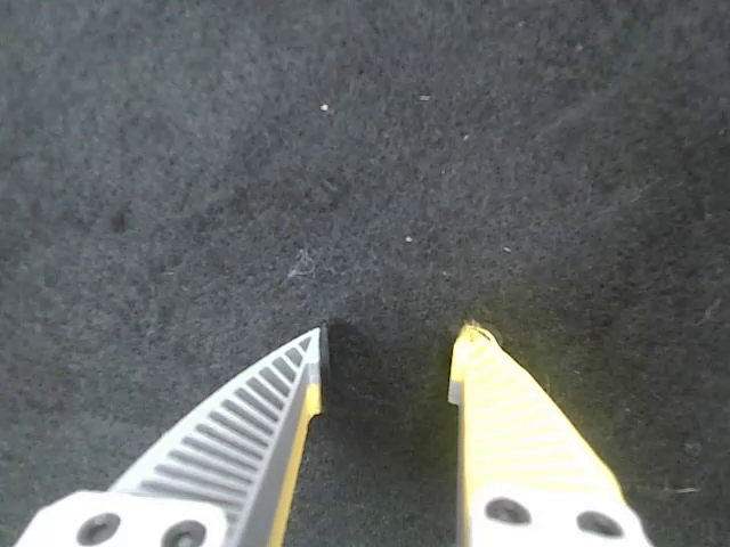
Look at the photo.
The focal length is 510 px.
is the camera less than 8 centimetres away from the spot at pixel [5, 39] no
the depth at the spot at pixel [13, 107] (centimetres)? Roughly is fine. 15 centimetres
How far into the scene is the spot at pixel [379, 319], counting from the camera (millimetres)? 154 millimetres
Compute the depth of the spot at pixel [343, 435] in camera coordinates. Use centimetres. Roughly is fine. 16 centimetres
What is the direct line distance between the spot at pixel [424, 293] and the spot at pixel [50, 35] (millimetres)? 127 millimetres
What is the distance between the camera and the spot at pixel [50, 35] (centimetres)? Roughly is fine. 14 centimetres
